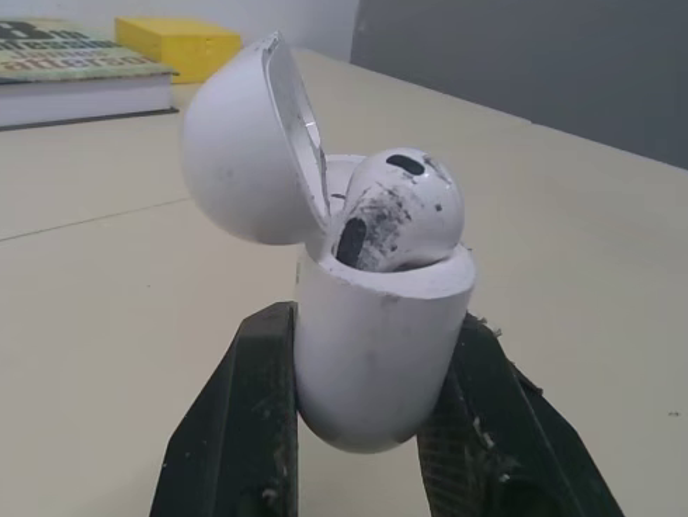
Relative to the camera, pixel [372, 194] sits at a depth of 64 millimetres.
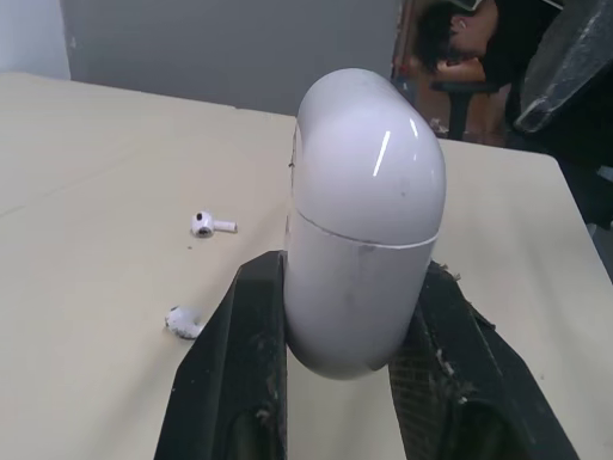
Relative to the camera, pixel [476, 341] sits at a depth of 66 millimetres.
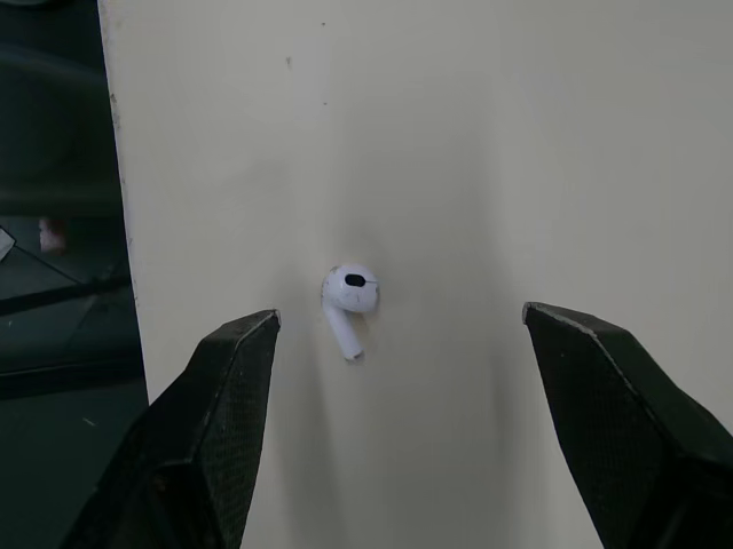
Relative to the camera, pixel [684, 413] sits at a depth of 61 millimetres.
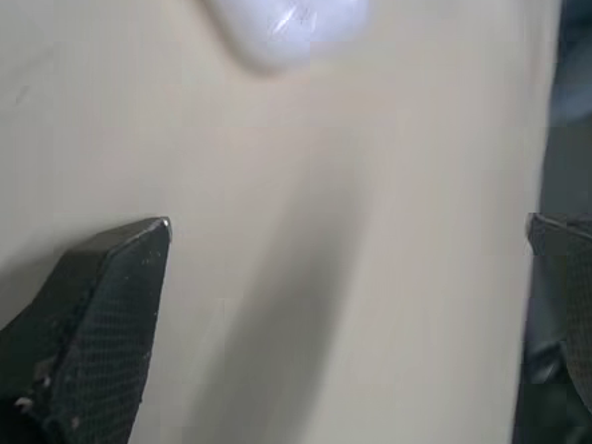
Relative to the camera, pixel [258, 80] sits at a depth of 130 millimetres.
